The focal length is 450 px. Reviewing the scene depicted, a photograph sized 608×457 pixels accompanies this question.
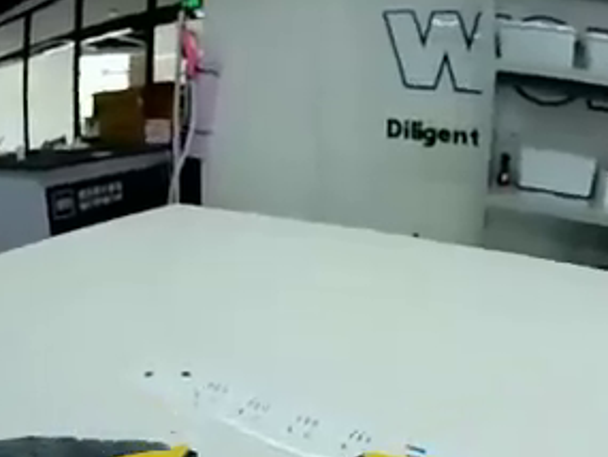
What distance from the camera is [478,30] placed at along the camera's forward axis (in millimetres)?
2165

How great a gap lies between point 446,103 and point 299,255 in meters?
1.92

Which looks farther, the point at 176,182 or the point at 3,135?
the point at 3,135

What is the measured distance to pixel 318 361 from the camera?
1.352 ft

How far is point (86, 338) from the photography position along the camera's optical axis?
41.8 centimetres

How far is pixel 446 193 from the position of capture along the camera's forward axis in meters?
2.43

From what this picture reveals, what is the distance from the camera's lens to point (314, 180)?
263.5 centimetres

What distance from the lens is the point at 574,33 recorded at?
170.5cm

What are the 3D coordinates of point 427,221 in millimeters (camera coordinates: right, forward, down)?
(703, 2501, -45)

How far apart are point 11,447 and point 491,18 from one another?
195.1cm

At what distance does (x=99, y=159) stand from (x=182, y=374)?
215.1cm

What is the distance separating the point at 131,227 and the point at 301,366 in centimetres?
58.6

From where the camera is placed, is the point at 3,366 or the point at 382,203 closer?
the point at 3,366

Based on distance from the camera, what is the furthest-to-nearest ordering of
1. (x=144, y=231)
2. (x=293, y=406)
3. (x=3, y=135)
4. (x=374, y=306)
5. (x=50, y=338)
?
(x=3, y=135)
(x=144, y=231)
(x=374, y=306)
(x=50, y=338)
(x=293, y=406)

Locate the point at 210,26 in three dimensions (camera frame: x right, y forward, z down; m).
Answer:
(-0.556, 2.552, -1.253)

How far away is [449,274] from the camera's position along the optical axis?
0.67 metres

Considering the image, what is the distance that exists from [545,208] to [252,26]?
1885mm

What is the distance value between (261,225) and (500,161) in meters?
1.73

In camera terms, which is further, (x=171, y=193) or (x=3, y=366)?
(x=171, y=193)

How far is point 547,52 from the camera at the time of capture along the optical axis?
1.78m

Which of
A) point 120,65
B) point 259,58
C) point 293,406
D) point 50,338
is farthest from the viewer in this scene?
point 120,65

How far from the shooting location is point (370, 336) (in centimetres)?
46.6

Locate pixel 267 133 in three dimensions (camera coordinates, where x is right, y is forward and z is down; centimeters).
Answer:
(-20.9, 263.0, -56.3)
